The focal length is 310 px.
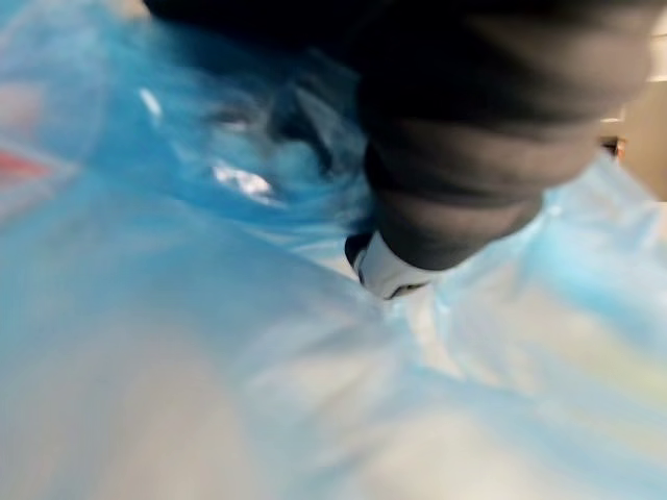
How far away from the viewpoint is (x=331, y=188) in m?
0.109

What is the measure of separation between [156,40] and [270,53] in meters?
0.045

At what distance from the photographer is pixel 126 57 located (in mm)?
115

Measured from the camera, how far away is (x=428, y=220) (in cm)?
6.7

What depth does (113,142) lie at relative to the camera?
0.121 metres

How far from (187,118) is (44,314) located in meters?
0.082

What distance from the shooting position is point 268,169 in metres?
0.111

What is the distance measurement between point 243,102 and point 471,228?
90 millimetres

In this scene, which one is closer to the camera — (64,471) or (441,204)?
(441,204)

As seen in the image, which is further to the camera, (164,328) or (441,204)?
(164,328)

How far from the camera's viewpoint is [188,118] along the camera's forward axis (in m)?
0.116

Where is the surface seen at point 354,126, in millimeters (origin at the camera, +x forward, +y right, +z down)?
(95, 4, -40)

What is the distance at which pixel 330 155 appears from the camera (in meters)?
0.102

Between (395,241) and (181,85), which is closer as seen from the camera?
(395,241)

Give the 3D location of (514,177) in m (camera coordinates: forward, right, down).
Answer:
(0.055, 0.030, -0.014)

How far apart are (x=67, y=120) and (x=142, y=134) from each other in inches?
1.05

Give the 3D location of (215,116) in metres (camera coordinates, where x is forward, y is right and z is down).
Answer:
(0.114, -0.046, -0.051)

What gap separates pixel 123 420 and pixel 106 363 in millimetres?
55

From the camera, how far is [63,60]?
0.370 ft

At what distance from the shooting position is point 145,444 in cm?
13.8

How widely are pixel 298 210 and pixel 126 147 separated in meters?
0.071
